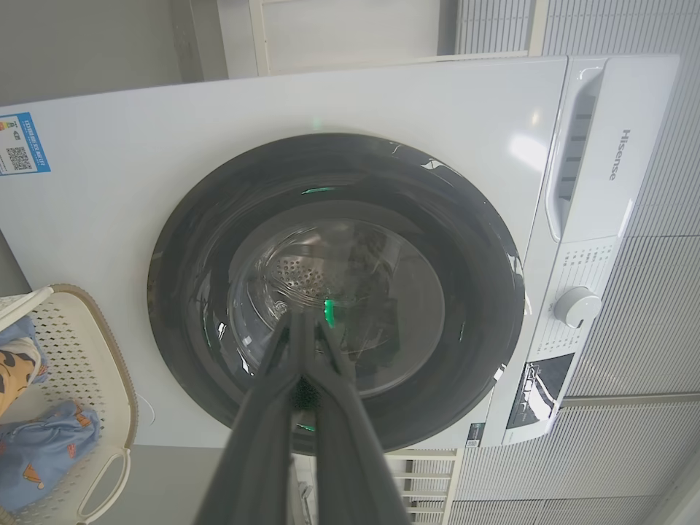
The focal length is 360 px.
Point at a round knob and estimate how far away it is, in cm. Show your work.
Pixel: (579, 303)
Opposite edges: (564, 321), (593, 292)
Apparent size = √((593 − 564)² + (321 − 292)²) = 41 px
True size ≈ 5.2 cm
Distance = focal length × true size / apparent size = 360 × 5.2 / 41 = 45.7 cm
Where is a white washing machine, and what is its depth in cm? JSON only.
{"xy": [401, 197], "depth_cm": 39.8}
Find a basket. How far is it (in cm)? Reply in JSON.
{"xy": [76, 380], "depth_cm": 54.5}
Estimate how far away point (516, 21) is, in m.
1.11
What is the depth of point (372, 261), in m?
0.49
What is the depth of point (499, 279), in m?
0.42
